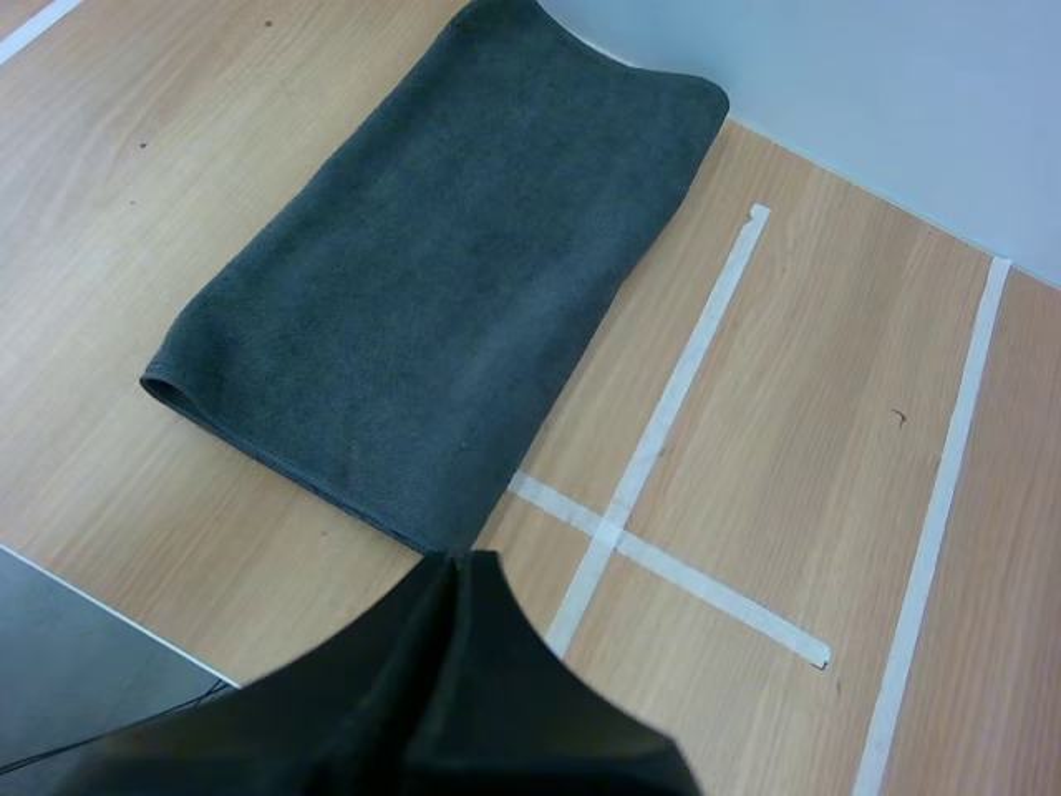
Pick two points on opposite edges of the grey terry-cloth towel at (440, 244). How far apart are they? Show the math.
True span: about 18.1 cm
Endpoints: (320, 171), (588, 335)
Apparent span = sqrt((588 - 320)^2 + (335 - 171)^2) = 314 px
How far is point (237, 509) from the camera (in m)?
0.31
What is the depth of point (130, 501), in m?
0.30
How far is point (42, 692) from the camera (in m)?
0.74
